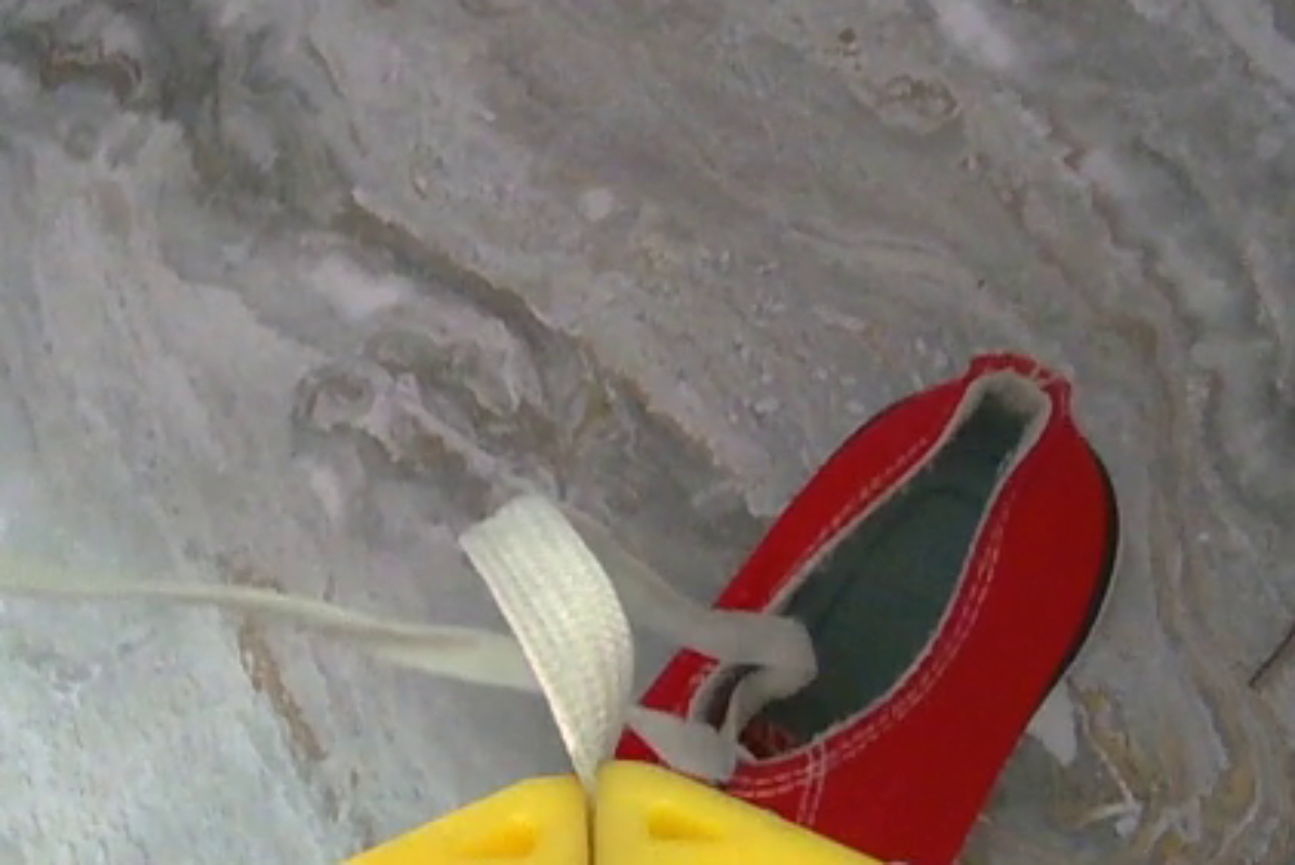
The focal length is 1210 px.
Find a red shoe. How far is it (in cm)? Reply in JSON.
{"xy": [945, 555], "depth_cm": 22.9}
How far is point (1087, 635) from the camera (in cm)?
26.8
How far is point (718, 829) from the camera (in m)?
0.081
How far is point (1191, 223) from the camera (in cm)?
28.9
